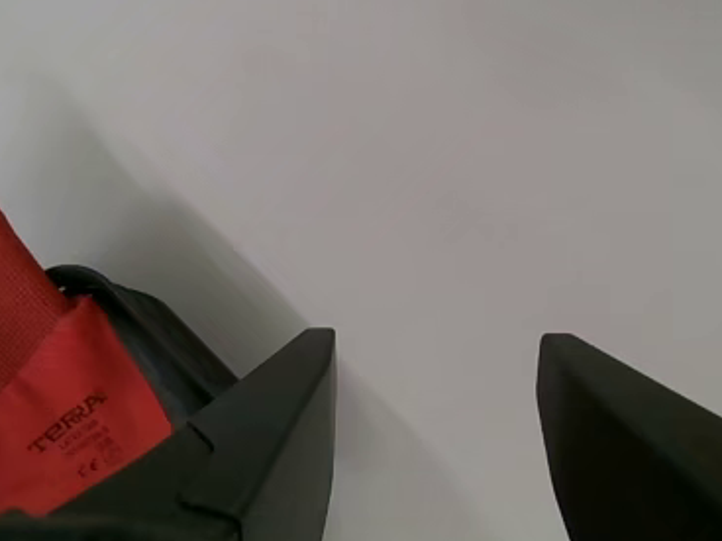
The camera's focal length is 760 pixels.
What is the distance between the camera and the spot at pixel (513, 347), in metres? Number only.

0.321

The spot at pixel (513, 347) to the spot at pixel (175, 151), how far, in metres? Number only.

0.178

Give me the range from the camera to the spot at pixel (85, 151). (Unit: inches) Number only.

14.3

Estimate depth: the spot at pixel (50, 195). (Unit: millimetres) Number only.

366

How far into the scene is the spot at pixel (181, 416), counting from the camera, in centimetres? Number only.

28.3

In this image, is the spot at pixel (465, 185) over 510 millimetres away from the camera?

no

